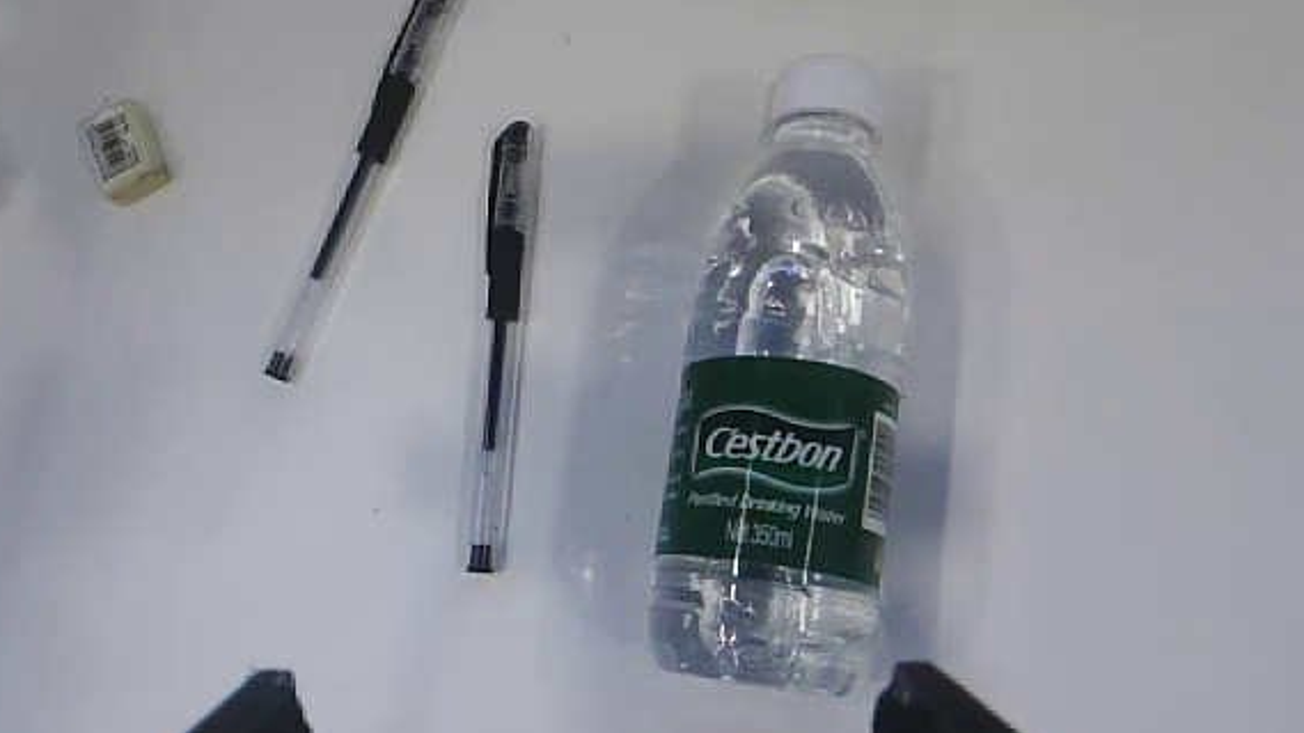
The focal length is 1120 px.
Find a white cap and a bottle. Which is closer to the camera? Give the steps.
White cap: at (826, 83), depth ~ 31.5 cm
Bottle: at (768, 541), depth ~ 27.7 cm
Compare the depths: 27.7 < 31.5
Closer to the camera: bottle
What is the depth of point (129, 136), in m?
0.401
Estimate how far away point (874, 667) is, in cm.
32.1
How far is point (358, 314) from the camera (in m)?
0.381
